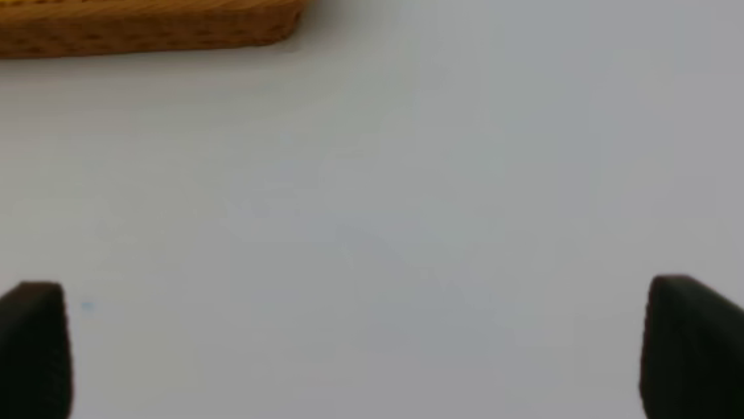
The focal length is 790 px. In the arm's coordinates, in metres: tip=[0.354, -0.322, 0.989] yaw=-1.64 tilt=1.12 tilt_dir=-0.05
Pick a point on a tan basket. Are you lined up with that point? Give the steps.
Tan basket: at (254, 9)
Going straight down, the gripper lands: below the picture
Gap right in the picture ≈ -0.058 m
Gap up in the picture ≈ 0.317 m
Picture right, in the arm's axes = (cos(yaw), sin(yaw)) = (cos(-1.64), sin(-1.64)) = (-0.069, -0.998)
Picture up, in the arm's axes = (-sin(yaw), cos(yaw)) = (0.998, -0.069)
Move = gap right × picture right + gap up × picture up = -0.058 × (-0.069, -0.998) + 0.317 × (0.998, -0.069) = (0.320, 0.036) m
New position = tip + move = (0.354, -0.322) + (0.320, 0.036) = (0.674, -0.286) m
Length of the move = √(0.320² + 0.036²) = 0.322 m
Lined up (within 0.02 m)? 0.322 ≥ 0.02, so no
